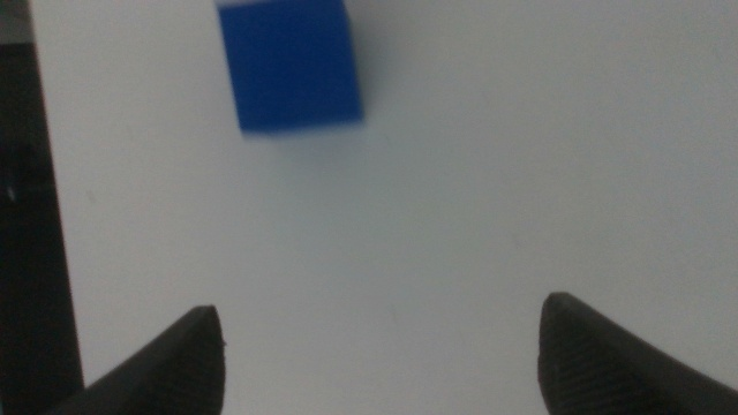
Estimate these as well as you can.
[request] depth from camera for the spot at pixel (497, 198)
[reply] Measured from the camera, the spot at pixel (497, 198) is 256 millimeters away.
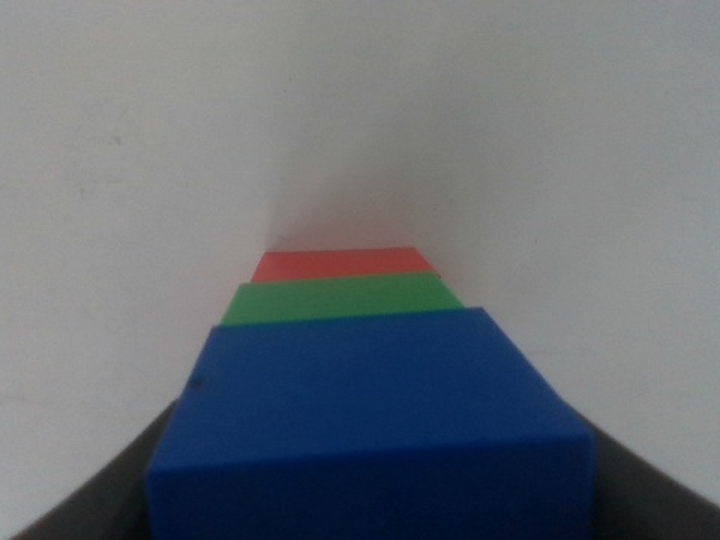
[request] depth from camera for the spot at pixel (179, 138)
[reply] Measured from the camera, the spot at pixel (179, 138) is 203 millimeters away.
